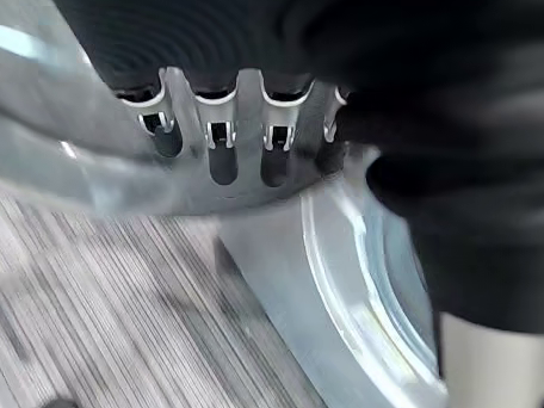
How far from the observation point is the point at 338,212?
0.395 m

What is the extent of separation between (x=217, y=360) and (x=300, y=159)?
432 millimetres

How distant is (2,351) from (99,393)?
0.138 metres

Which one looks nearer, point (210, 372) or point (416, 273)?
point (416, 273)

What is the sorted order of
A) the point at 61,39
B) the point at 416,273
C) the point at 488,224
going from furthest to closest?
the point at 416,273
the point at 61,39
the point at 488,224

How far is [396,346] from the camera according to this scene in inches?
15.80

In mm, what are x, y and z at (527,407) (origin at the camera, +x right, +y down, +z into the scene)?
(49, 39, 71)

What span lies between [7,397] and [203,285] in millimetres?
294

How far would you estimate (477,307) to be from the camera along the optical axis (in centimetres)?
6.7

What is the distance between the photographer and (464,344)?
0.073 metres

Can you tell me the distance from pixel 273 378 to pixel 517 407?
548 mm

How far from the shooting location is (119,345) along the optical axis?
1.685 feet

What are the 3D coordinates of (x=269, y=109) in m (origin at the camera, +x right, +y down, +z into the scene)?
(-0.001, -0.031, 0.125)

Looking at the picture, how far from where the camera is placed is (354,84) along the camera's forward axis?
7.1 centimetres

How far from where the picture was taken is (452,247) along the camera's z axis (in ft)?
0.212

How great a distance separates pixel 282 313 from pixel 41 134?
0.429 m

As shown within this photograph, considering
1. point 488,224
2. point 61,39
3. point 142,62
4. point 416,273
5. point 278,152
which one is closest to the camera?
point 488,224

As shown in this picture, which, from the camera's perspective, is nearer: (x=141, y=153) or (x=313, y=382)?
(x=141, y=153)

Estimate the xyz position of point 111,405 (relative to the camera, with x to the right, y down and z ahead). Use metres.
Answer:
(-0.220, 0.276, 0.480)

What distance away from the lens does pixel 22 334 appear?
0.481m

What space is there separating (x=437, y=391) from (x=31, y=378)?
499 mm

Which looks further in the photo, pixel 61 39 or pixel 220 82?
pixel 61 39

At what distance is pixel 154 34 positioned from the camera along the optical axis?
0.243ft
